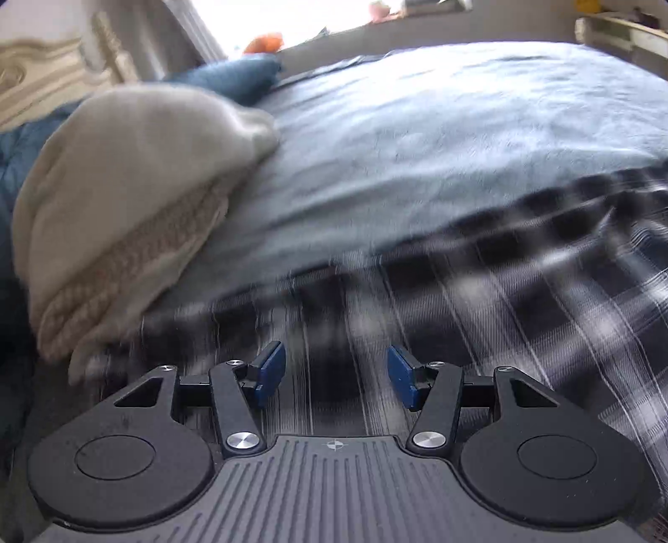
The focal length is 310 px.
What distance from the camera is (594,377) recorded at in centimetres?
11.3

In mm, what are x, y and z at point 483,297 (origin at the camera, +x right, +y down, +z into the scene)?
(89, 15, 175)

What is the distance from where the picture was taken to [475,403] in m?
0.091

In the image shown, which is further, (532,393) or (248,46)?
(248,46)

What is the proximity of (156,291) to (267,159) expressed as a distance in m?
0.261

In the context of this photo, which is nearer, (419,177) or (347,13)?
(419,177)

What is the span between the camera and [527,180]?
0.741 ft

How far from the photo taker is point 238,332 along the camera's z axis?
232 millimetres

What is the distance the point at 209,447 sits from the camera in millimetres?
59

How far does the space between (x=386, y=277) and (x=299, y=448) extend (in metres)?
0.163

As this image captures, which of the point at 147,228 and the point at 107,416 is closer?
the point at 107,416

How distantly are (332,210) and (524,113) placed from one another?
11.06 inches

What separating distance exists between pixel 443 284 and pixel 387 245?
0.058 meters

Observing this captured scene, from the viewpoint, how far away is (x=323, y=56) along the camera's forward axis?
1441mm

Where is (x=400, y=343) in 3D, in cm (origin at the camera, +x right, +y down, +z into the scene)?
(3.8, 4.2, 17.8)

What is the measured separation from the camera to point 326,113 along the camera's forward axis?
20.22 inches

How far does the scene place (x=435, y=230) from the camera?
0.226 m
